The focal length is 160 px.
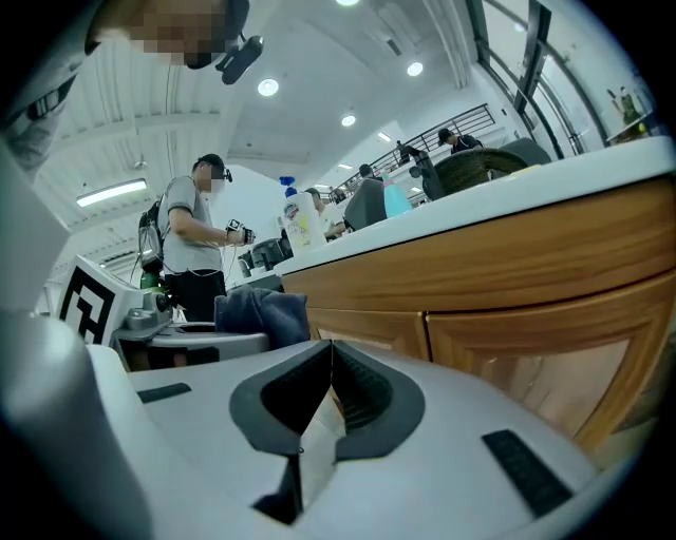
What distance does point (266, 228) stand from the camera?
3.497m

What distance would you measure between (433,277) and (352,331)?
0.486ft

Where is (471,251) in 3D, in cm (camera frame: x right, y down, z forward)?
(10.5, -1.1, 10.2)

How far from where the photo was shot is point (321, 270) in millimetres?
238

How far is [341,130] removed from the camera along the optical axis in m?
4.491

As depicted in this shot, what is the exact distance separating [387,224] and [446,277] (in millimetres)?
72

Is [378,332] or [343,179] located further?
[343,179]

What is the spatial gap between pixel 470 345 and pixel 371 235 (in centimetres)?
14.6

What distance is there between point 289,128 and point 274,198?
2.446m

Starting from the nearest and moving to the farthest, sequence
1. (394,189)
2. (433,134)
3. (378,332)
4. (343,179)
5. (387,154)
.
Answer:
(378,332), (394,189), (433,134), (387,154), (343,179)

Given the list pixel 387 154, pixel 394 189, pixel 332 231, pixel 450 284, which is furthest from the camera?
pixel 387 154

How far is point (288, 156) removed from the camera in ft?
15.908

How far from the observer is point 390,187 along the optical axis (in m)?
0.423

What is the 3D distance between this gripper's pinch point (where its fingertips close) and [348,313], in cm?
12.1

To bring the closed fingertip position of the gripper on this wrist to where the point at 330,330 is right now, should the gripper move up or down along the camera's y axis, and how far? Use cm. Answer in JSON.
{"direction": "down", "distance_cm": 6.6}

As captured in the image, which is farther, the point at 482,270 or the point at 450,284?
the point at 450,284

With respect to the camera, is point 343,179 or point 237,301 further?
point 343,179

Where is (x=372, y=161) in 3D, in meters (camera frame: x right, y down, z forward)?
(1.326, -3.790, 5.163)

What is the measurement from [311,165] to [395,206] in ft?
20.673

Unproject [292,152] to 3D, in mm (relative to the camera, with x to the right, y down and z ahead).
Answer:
(-1511, -3908, 4737)

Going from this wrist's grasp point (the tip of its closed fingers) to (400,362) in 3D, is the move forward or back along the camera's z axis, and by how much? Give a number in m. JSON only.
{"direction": "back", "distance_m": 0.032}

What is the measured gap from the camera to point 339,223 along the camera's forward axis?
1566 mm

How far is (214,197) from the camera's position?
2.636 m

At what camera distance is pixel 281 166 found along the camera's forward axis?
4.946 m

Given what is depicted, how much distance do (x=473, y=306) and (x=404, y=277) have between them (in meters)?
0.069

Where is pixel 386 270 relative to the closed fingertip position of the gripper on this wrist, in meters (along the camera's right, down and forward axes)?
(0.059, -0.048, 0.056)

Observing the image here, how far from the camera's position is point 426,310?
142mm
